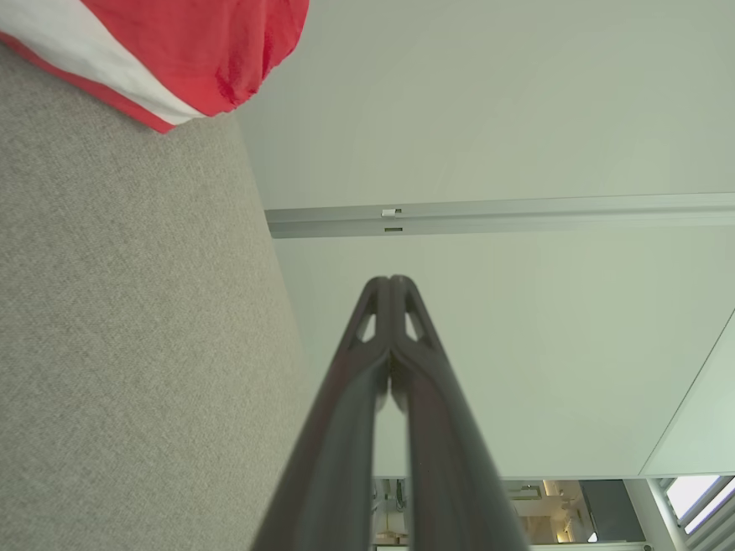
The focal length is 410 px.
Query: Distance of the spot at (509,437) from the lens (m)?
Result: Around 1.175 meters.
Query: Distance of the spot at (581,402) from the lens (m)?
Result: Around 1.051 meters.
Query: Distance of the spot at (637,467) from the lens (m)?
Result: Around 1.211 meters.
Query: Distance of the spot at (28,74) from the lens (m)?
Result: Around 0.151 meters.
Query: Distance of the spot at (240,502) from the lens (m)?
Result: Around 0.324 meters.
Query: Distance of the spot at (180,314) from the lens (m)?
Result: Around 0.247 meters.
